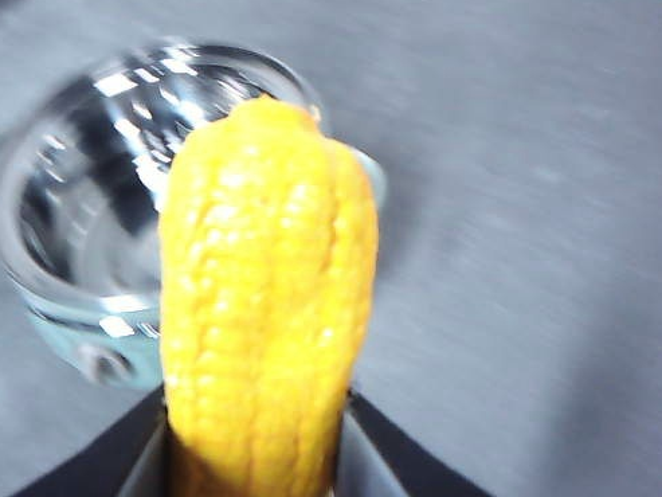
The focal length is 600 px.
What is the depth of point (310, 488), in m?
0.110
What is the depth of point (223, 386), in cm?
10.2
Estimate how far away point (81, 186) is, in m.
0.475
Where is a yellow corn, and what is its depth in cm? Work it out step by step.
Location: (269, 224)
Endpoints: (162, 350), (356, 353)
Size in the image = sqrt((356 - 162)^2 + (353 - 350)^2) = 194 px
True size: about 3.4 cm
Distance from the camera = focal length * true size / size in the image = 600 * 3.4 / 194 = 10.5 cm
